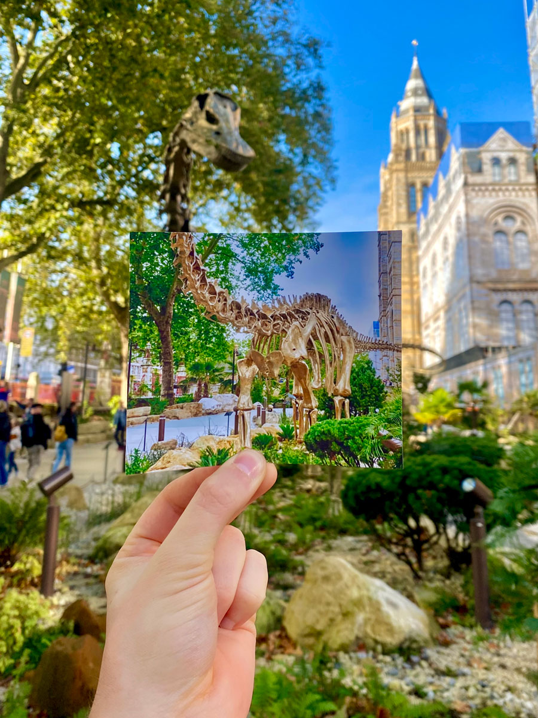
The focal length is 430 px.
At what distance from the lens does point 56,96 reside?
4738mm

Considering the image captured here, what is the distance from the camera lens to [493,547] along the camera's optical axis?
3041mm

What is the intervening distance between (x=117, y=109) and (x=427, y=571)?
5.84 metres

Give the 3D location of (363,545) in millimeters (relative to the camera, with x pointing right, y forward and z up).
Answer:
(973, 4492, -1924)

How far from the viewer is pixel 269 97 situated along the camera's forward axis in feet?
20.6

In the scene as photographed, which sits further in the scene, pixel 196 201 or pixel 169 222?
pixel 196 201

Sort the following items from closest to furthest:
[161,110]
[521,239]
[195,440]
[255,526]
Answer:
[195,440] → [255,526] → [161,110] → [521,239]

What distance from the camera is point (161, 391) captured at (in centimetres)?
113

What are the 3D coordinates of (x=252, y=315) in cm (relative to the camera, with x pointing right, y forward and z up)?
(-4, 115, 11)

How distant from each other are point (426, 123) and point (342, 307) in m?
36.7

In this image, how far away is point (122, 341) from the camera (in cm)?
629

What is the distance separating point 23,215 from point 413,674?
6.07 m

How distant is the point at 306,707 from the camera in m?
2.31

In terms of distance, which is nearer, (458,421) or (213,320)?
(213,320)

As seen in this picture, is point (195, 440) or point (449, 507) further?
point (449, 507)

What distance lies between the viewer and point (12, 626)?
2.80 m

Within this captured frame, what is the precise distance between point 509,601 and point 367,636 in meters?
1.12

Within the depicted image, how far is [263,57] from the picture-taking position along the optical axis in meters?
6.00

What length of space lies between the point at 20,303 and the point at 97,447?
3.95m

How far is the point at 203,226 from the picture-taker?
6973 mm

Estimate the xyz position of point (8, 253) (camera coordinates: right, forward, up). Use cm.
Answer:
(-323, 538, 131)

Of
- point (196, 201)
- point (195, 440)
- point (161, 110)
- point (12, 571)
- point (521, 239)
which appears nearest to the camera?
point (195, 440)

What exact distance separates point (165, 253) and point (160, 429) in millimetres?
457
